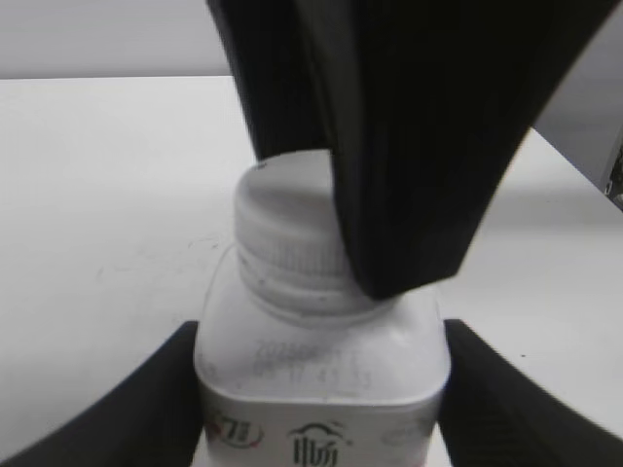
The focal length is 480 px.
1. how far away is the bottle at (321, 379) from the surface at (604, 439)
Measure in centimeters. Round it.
Roughly 5 cm.
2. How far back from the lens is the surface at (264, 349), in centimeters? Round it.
Roughly 10 cm.
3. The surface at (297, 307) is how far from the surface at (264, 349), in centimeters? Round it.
Roughly 1 cm.
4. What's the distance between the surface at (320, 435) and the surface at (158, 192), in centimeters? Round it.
Roughly 27 cm.
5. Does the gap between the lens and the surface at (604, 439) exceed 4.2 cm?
Yes.
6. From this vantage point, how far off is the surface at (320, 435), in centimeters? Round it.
Roughly 10 cm.
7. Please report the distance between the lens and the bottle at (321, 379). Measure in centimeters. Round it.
Roughly 9 cm.
